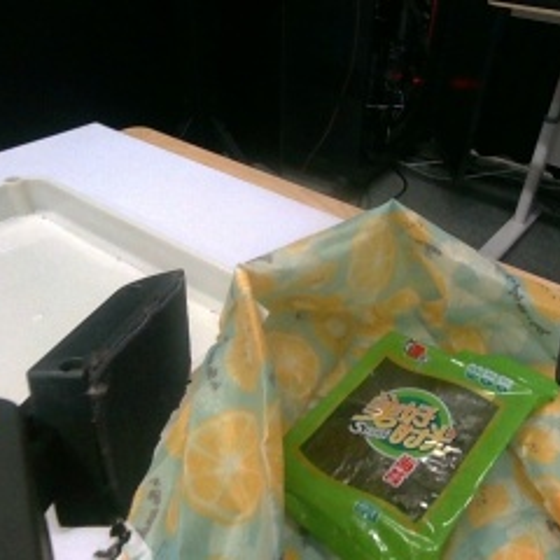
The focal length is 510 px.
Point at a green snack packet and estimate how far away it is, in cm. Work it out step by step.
Position in the image: (395, 449)
Edges: (334, 388), (474, 489)
Size in pixels = √((474 - 334)² + (489 - 388)²) = 173 px
True size ≈ 9.9 cm
Distance from the camera = focal length · true size / size in pixels = 510 · 9.9 / 173 = 29.2 cm
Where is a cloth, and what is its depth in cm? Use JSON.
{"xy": [376, 276], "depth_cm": 30.5}
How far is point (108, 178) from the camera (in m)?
0.581
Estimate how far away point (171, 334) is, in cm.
8.6
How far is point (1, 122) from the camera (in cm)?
116.9
